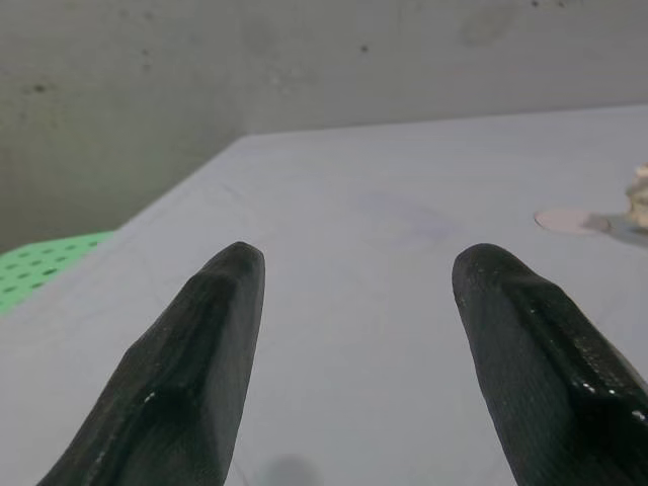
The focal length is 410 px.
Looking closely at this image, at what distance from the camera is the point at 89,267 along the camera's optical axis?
0.315m

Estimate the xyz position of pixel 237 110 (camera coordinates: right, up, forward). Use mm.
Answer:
(-168, 241, 790)

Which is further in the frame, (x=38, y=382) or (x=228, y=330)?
(x=38, y=382)

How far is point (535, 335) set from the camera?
6.5 centimetres

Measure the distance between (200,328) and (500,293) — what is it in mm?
54

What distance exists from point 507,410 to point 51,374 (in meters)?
0.223

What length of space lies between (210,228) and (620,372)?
0.340 metres

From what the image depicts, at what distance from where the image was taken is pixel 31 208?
0.887 m

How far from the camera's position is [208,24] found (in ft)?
2.478

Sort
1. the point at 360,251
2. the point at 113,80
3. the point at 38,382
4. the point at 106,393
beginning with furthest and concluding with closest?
the point at 113,80 → the point at 360,251 → the point at 38,382 → the point at 106,393

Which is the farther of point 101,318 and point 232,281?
point 101,318

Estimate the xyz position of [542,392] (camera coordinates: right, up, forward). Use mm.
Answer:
(34, -24, 63)

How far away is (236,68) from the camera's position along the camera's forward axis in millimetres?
772

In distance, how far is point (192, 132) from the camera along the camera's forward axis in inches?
31.50

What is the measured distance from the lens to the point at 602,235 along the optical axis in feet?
0.895

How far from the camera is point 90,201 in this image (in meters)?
0.864

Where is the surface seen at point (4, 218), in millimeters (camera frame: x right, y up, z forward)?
(-710, 39, 908)

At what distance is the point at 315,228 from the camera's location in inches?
13.25

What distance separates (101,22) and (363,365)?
2.792 feet

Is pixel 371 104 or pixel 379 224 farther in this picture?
pixel 371 104

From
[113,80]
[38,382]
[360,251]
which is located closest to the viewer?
[38,382]

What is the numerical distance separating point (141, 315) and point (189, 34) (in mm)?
677
